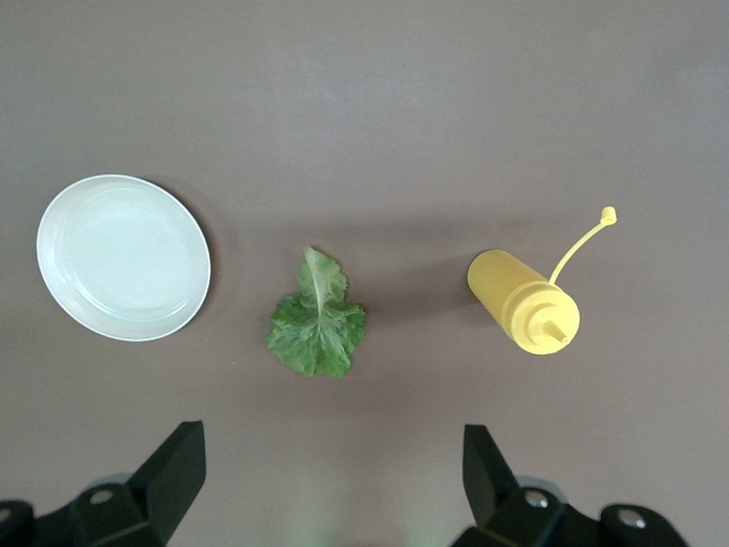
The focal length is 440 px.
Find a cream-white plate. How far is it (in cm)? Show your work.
Location: (122, 250)
Endpoints: (60, 194), (187, 321)
Apparent size = √((187 - 60)² + (321 - 194)²) = 180 px
True size ≈ 20.1 cm
Distance from the camera = focal length × true size / apparent size = 440 × 20.1 / 180 = 49.1 cm
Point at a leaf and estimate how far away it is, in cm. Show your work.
Location: (317, 331)
Endpoints: (296, 370), (344, 275)
Apparent size = √((344 - 296)² + (370 - 275)²) = 106 px
True size ≈ 13.8 cm
Distance from the camera = focal length × true size / apparent size = 440 × 13.8 / 106 = 57.3 cm
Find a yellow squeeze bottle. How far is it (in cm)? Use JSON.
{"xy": [538, 313], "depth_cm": 37.5}
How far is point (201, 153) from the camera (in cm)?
49.8
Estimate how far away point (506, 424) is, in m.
0.598
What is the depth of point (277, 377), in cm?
57.7
